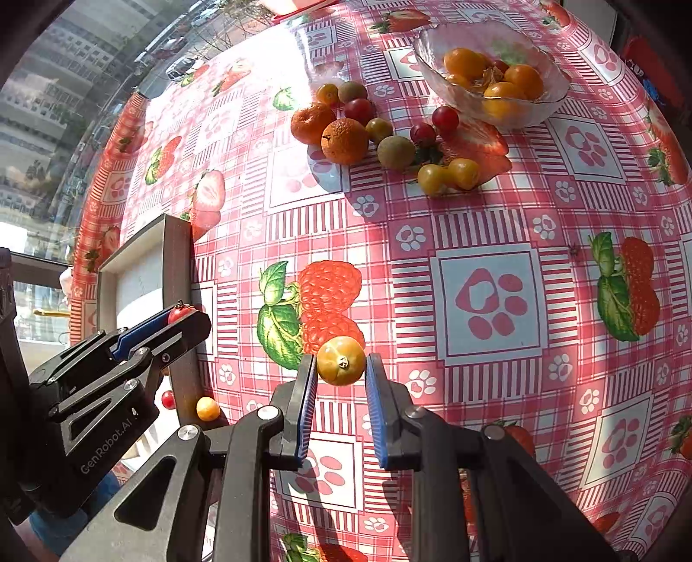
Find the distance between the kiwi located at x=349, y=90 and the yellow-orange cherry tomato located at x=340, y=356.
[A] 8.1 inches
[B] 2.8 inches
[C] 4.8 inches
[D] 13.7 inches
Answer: A
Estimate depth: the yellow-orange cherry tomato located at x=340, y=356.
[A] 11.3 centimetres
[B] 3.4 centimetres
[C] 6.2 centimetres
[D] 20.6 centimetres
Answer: A
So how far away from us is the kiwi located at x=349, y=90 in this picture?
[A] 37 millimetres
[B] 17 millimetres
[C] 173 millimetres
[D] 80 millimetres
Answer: C
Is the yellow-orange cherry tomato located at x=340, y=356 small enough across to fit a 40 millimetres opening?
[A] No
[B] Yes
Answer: B
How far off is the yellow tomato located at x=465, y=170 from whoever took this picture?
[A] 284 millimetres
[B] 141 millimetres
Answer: B
